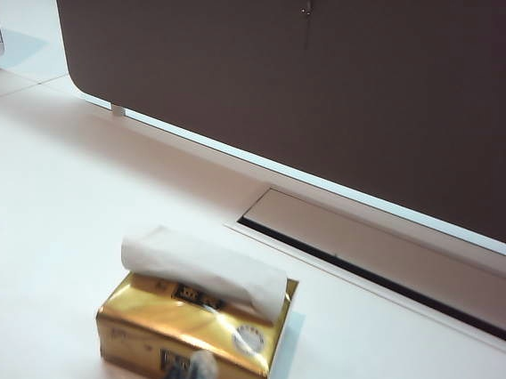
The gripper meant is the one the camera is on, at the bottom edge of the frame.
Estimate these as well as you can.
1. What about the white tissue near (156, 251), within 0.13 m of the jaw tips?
no
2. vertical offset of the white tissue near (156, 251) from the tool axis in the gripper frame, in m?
0.11 m down
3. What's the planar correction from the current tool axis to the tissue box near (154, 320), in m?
0.05 m left, 0.14 m down
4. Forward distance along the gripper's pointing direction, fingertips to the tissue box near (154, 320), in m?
approx. 0.15 m
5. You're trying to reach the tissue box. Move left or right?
left
